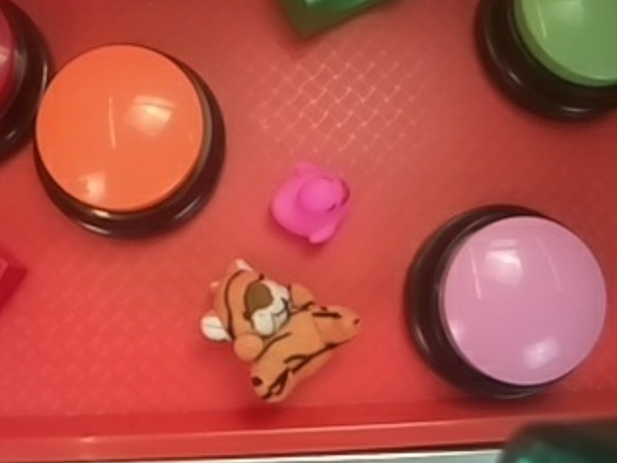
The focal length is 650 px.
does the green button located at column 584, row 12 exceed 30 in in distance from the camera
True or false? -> False
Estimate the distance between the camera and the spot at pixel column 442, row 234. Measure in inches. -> Around 11.7 in
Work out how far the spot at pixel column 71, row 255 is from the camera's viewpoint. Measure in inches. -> Around 11.5 in
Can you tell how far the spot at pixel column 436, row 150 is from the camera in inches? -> Around 12.5 in
